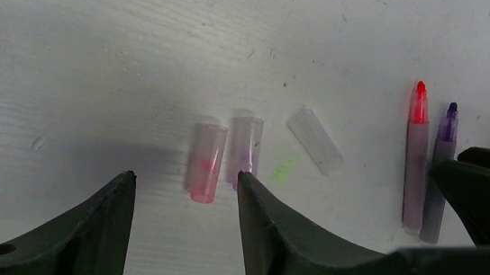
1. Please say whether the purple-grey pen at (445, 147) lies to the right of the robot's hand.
yes
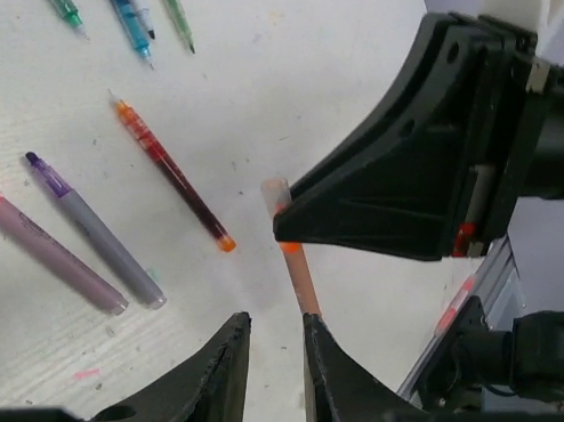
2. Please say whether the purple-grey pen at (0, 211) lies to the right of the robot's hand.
no
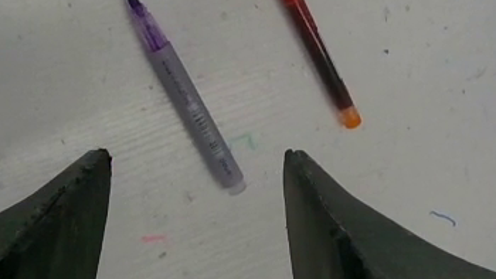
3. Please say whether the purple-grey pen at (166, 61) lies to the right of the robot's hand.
no
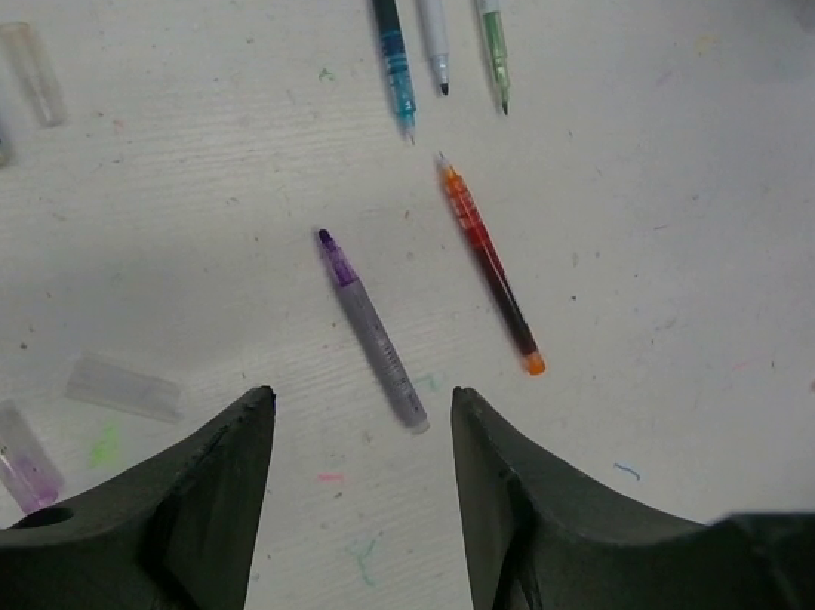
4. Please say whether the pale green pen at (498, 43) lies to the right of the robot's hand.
yes
